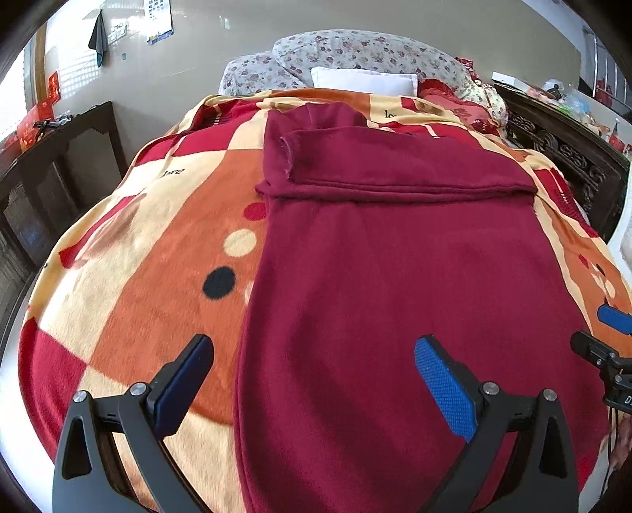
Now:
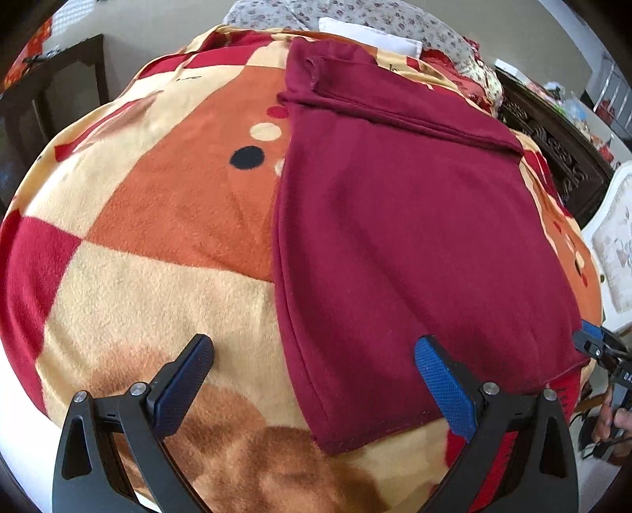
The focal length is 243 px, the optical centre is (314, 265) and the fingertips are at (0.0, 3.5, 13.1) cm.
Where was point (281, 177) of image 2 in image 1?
[247, 310]
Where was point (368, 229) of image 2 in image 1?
[336, 364]
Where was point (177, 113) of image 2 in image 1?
[157, 224]
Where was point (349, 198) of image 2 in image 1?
[319, 325]
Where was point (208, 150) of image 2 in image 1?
[183, 274]
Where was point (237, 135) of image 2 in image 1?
[211, 253]
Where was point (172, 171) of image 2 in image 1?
[152, 302]
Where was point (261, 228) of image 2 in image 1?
[227, 371]
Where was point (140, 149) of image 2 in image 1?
[125, 273]
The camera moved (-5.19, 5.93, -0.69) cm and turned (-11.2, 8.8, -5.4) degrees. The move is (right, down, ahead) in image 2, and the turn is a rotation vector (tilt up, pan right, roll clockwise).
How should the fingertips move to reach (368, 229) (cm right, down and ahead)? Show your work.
In image 1: (336, 364)
Lens distortion: too large to triangulate
Estimated depth: about 15.8 cm
Right of the camera = (x - centre x) * depth / focal length = (368 - 314) * 15.8 / 243 = 3.5 cm
Down from the camera = (y - centre y) * depth / focal length = (229 - 265) * 15.8 / 243 = -2.3 cm
From the fingertips = (right, down, depth) - fingertips = (3.5, -2.3, 15.8) - (0.0, 3.5, 13.1) = (3.5, -5.8, 2.7) cm
Would closing now pinch that exact spot? no
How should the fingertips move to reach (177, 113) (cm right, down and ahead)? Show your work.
In image 1: (157, 224)
Lens distortion: too large to triangulate
Estimated depth: about 18.9 cm
Right of the camera: about -14.6 cm
Down from the camera: about -16.2 cm
From the fingertips = (right, down, depth) - fingertips = (-14.6, -16.2, 18.9) - (0.0, 3.5, 13.1) = (-14.6, -19.7, 5.8) cm
Would closing now pinch that exact spot? no
